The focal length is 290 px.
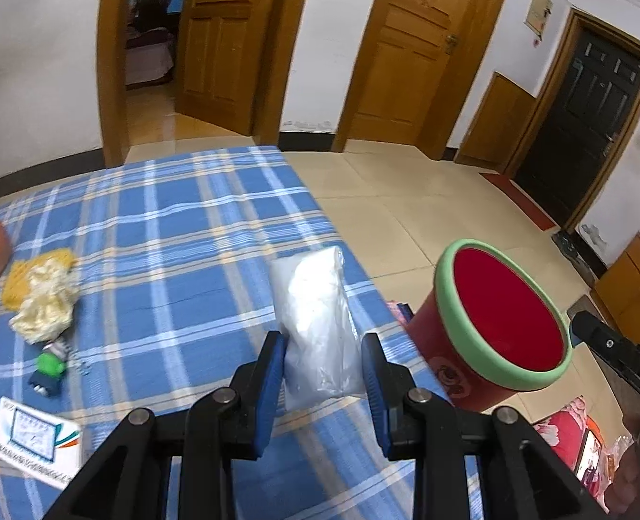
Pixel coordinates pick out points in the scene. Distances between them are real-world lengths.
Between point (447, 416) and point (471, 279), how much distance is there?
1.422 feet

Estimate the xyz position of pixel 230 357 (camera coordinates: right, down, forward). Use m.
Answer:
(-0.064, 0.069, 0.193)

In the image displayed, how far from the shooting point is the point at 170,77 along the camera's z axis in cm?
240.7

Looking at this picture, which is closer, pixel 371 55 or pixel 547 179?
pixel 371 55

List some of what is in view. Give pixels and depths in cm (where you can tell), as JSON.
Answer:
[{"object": "crumpled yellow wrapper", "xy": [47, 302]}, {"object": "clear plastic bag", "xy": [318, 325]}, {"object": "printed card", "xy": [39, 440]}, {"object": "checked tablecloth", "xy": [177, 245], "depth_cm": 25.2}]

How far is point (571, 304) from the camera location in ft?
4.04

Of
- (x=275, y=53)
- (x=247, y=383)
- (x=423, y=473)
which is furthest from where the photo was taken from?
(x=275, y=53)

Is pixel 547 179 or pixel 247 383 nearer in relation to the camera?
pixel 247 383

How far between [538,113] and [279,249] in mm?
2923

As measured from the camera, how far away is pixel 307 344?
0.12 m

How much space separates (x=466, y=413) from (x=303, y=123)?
1683mm

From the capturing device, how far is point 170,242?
253 millimetres

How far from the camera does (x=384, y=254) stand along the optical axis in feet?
3.81

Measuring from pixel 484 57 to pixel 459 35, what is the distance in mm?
242

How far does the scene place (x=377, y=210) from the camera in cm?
137.4

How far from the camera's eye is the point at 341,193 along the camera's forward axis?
1411mm

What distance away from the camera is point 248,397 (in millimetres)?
76

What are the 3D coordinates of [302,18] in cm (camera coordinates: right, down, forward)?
(-9.0, -116.3, 105.3)
